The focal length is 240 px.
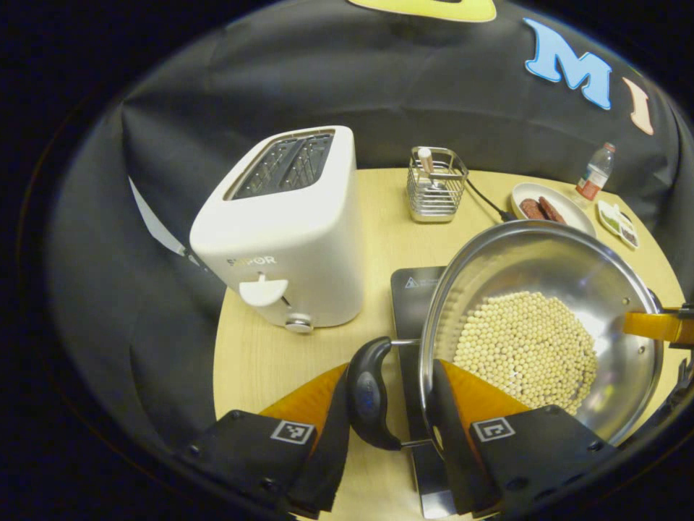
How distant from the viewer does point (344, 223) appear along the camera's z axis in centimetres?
15.5

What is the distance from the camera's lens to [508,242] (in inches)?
6.89

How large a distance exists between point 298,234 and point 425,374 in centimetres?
11.7

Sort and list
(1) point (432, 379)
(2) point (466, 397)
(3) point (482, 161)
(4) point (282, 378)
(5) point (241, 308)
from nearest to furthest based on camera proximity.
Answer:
(2) point (466, 397), (1) point (432, 379), (4) point (282, 378), (5) point (241, 308), (3) point (482, 161)

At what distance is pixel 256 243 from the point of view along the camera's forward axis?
13.5 cm

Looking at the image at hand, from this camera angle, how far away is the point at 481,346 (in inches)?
6.74

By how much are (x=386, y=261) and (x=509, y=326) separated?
0.19 metres

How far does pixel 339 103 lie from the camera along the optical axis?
33.7 cm

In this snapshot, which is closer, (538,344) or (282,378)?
(538,344)

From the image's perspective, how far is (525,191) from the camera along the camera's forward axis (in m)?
0.37

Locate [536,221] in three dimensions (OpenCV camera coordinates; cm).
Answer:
(18.3, -4.6, 16.7)

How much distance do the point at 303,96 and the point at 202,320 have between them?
0.53m

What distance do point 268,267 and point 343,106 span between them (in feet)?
1.26

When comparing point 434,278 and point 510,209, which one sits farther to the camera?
point 510,209

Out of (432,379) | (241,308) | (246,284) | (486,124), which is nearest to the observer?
(432,379)

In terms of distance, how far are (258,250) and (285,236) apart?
21mm

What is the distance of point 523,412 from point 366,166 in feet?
1.71

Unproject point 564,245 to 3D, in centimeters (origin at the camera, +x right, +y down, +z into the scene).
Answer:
(23.1, -2.0, 16.6)

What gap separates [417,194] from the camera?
1.075 ft

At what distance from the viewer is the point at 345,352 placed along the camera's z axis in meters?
0.25

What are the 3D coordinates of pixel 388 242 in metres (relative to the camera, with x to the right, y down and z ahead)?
(0.062, -0.031, 0.344)

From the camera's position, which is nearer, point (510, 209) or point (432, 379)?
point (432, 379)

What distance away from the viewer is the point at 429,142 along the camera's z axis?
40.7cm
